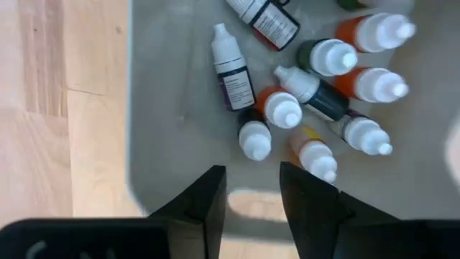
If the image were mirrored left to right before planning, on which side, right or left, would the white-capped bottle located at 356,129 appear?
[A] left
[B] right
[A]
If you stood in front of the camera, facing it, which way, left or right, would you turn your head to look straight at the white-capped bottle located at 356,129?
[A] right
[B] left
[B]
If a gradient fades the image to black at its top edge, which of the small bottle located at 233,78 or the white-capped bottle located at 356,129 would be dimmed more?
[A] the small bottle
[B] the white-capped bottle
[A]
